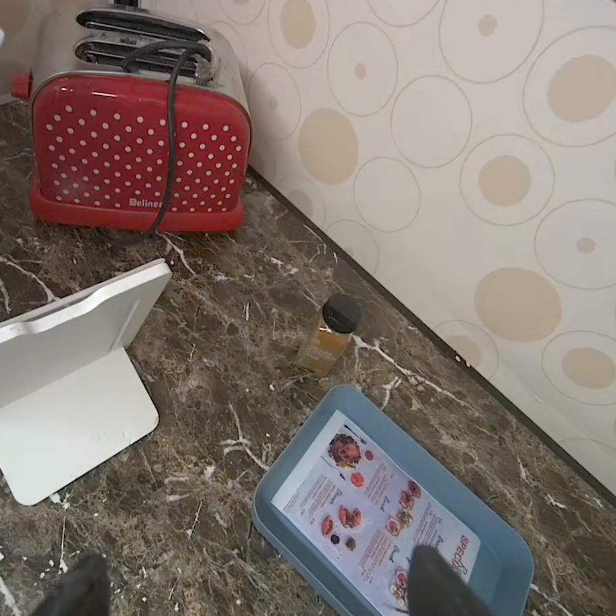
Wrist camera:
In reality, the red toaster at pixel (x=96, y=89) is 234 millimetres wide.
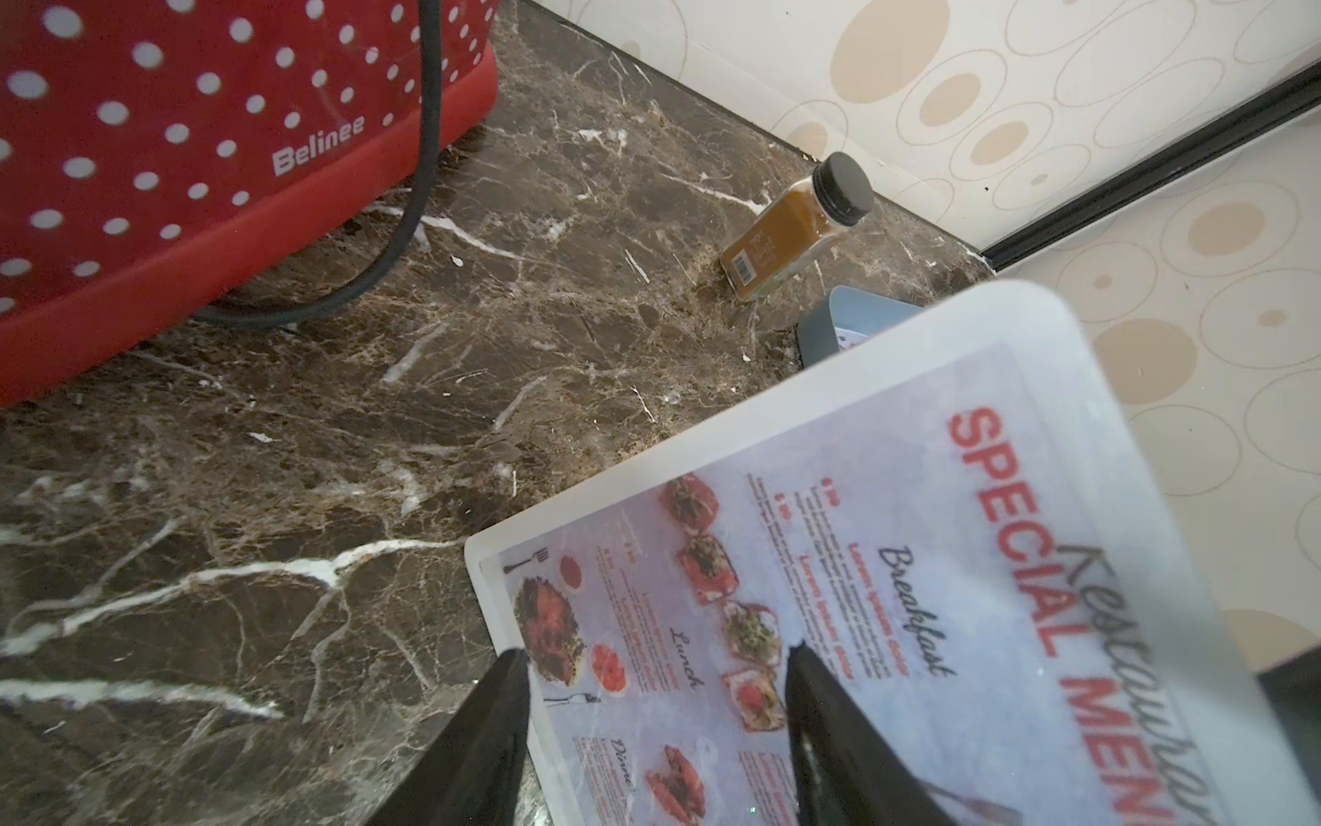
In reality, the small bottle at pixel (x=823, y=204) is 45 millimetres wide.
